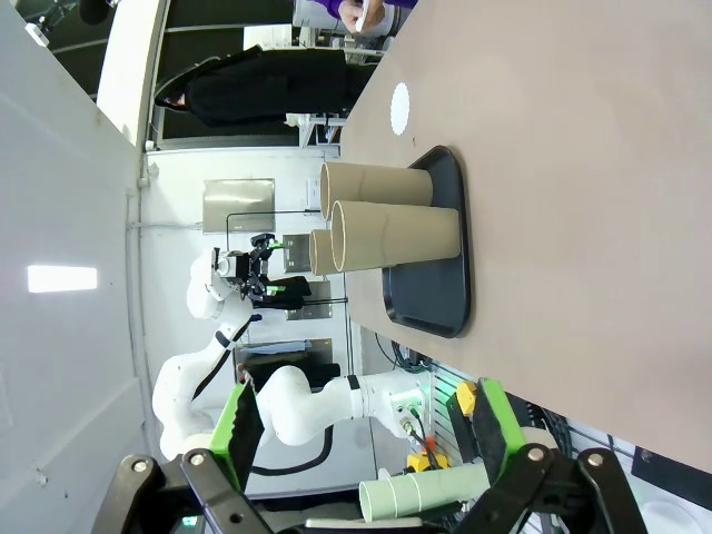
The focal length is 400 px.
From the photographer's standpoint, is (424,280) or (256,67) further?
(256,67)

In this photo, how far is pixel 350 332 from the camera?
4.382 metres

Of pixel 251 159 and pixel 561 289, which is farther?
pixel 251 159

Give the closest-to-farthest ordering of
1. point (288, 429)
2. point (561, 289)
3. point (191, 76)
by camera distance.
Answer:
point (561, 289) < point (288, 429) < point (191, 76)

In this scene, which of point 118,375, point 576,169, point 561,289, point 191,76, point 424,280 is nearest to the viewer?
point 576,169

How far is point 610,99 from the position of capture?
0.245m

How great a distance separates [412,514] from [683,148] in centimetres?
69.2

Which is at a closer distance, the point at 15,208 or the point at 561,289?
the point at 561,289

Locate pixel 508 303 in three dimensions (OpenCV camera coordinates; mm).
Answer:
(163, 26, 412)

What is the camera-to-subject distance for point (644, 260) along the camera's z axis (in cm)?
23.6

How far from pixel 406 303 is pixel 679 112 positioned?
0.567 metres

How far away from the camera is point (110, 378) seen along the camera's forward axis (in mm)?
2976

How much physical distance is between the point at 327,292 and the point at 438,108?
12.578 ft

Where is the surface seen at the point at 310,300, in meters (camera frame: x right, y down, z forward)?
(-0.501, 0.237, 4.276)

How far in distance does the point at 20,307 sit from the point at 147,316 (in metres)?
2.245

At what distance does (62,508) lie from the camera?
169.6 centimetres

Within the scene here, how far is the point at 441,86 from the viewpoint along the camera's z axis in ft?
1.719

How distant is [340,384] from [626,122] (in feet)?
2.928

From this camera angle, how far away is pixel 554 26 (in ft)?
0.936

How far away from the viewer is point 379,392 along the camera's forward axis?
0.994 meters

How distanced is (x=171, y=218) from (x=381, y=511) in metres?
4.083

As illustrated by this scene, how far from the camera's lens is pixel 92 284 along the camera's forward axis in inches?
108.65

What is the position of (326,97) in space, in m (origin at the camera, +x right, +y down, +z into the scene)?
(-0.187, -1.091, 2.240)
